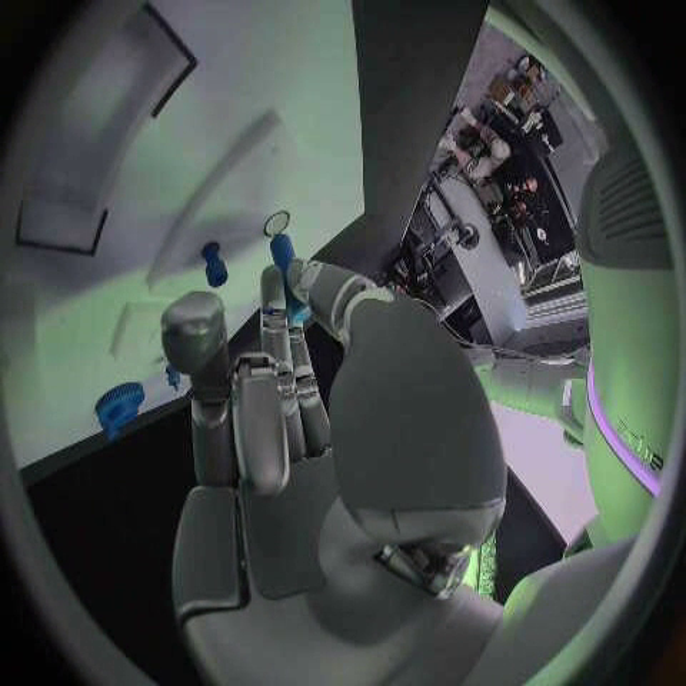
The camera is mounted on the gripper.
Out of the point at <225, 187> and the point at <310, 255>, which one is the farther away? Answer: point at <310, 255>
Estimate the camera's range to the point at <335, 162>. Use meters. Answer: 0.120
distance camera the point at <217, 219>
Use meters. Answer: 0.090
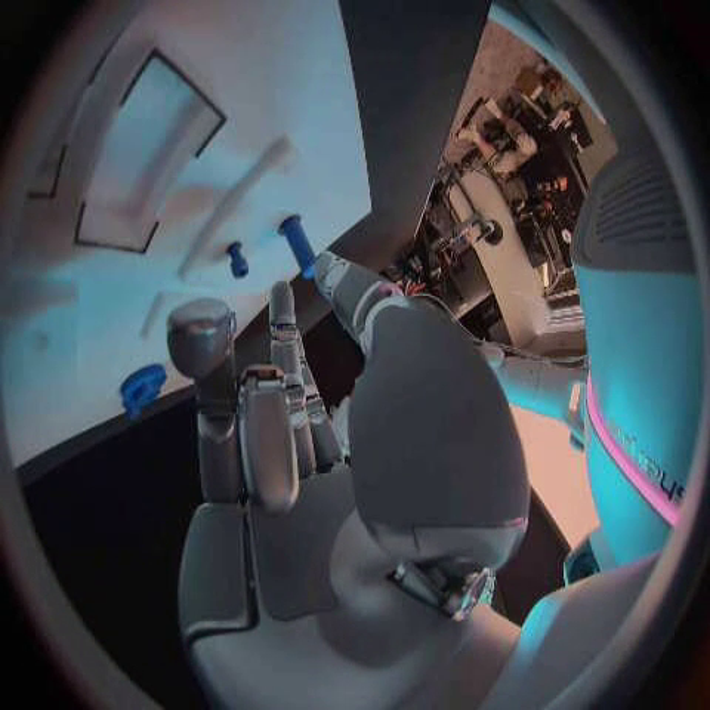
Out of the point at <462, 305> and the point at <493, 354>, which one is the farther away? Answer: point at <462, 305>
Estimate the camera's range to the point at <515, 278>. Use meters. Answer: 2.034
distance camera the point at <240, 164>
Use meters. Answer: 0.083
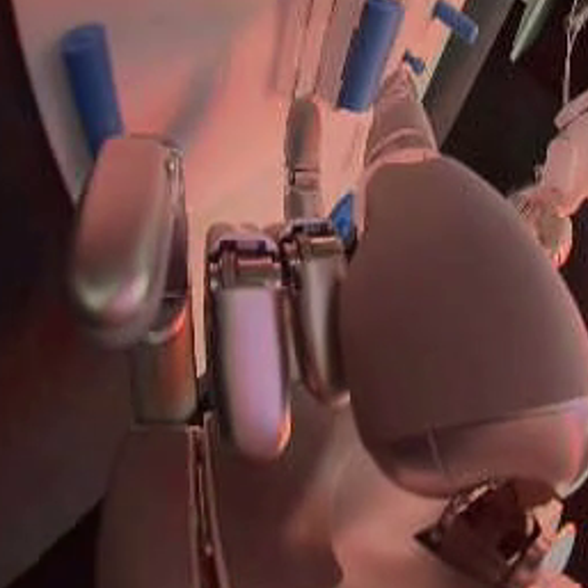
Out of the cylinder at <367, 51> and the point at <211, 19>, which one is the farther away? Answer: cylinder at <367, 51>
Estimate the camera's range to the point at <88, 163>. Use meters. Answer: 0.106
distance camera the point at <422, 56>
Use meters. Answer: 0.252
